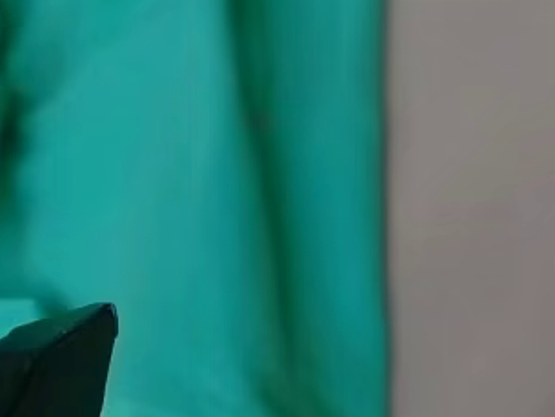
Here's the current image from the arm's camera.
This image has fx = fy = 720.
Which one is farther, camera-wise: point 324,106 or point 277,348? Point 324,106.
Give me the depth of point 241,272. About 17.1 cm.
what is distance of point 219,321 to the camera About 16.9 cm.
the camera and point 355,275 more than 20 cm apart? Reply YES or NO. NO.
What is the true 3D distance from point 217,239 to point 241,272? About 1.2 cm.
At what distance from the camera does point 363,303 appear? About 17.0 cm.
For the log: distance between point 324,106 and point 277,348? About 7.0 cm.
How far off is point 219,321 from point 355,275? About 3.5 cm.
